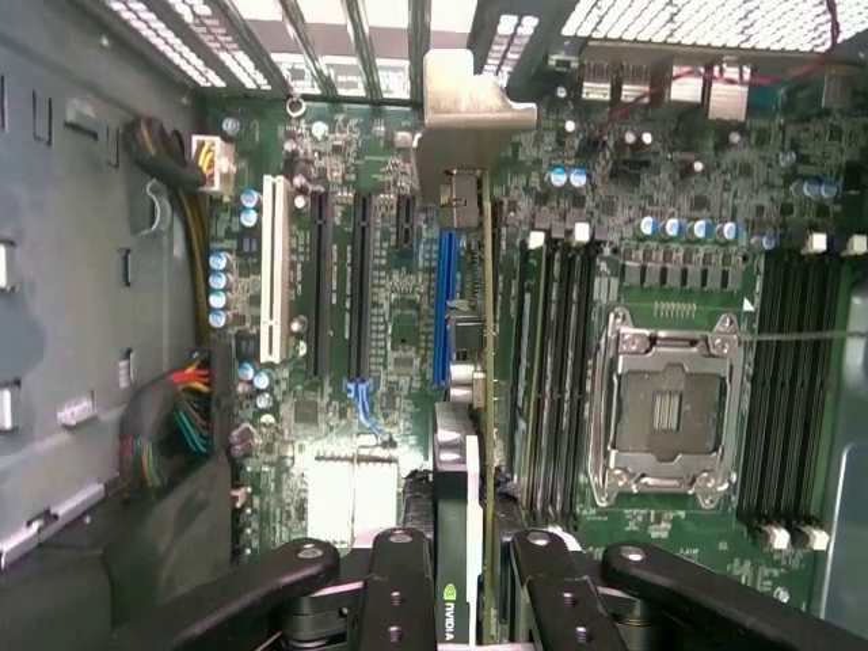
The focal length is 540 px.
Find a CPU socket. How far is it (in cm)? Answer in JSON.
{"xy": [667, 385], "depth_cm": 26.8}
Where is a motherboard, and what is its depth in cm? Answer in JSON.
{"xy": [680, 251], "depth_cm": 26.3}
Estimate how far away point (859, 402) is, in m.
0.264
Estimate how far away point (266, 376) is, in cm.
25.7
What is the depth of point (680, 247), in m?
0.263
